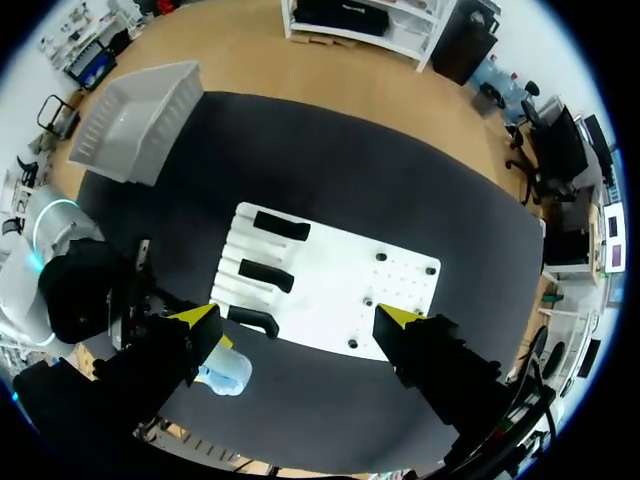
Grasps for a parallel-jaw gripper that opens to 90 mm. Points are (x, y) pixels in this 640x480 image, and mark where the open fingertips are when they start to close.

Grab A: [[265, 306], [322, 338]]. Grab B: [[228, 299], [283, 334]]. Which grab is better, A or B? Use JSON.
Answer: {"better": "B", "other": "slips"}

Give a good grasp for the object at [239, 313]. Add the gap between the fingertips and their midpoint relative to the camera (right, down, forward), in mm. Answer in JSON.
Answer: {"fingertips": [[252, 331], [260, 302]], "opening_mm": 41, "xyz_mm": [-63, 105, 246]}

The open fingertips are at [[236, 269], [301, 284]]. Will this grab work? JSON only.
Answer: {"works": true}

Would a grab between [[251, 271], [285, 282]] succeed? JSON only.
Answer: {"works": false, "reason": "too_narrow"}

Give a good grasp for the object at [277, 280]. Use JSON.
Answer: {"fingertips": [[263, 290], [273, 257]]}

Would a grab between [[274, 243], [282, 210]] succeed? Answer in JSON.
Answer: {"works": true}

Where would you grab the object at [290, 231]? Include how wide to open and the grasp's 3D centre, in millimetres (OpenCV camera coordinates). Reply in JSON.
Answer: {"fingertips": [[277, 244], [288, 212]], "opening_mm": 42, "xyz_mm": [-29, -7, 259]}

